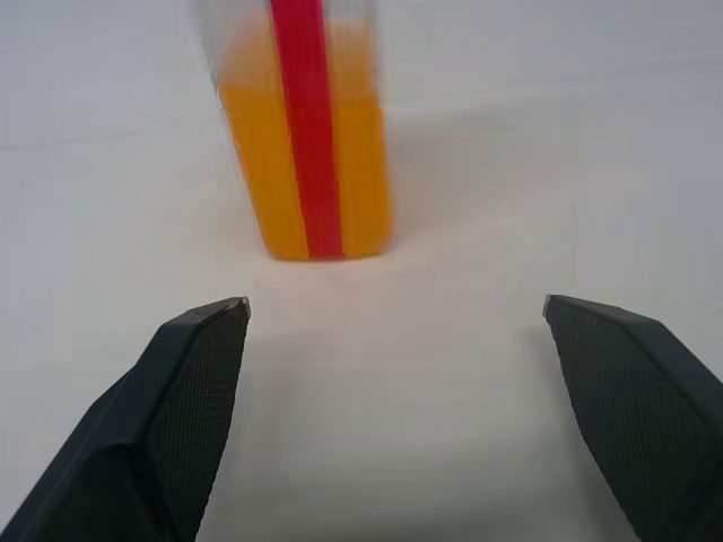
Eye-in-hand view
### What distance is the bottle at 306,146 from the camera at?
About 11.5 centimeters from the camera.

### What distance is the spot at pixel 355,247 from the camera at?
About 13.9 centimeters from the camera.

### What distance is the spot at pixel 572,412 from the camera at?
About 8.9 centimeters from the camera.

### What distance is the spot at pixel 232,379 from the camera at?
About 8.5 centimeters from the camera.

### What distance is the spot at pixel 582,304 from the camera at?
About 8.9 centimeters from the camera.

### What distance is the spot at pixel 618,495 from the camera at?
About 7.3 centimeters from the camera.

